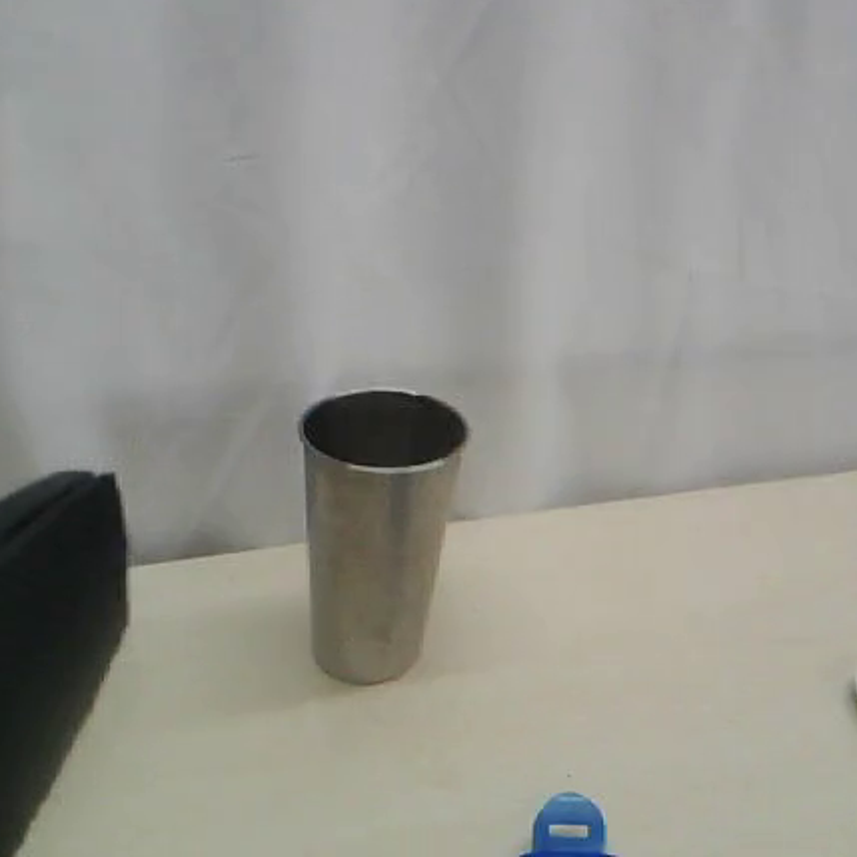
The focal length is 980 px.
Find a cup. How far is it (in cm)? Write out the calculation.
Position in the image: (382, 446)
Opposite edges: (381, 389), (398, 676)
Size in the image = √((398 - 381)² + (676 - 389)²) = 288 px
Actual size ≈ 16.0 cm
Distance = focal length × actual size / size in the image = 980 × 16.0 / 288 = 54.4 cm
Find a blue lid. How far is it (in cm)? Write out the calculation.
Position in the image: (570, 826)
Opposite edges: (534, 825), (604, 825)
Size in the image = 604 - 534 = 70 px
Actual size ≈ 3.3 cm
Distance = focal length × actual size / size in the image = 980 × 3.3 / 70 = 46.2 cm
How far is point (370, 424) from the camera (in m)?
0.554
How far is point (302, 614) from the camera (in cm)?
59.6
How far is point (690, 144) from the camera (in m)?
0.655
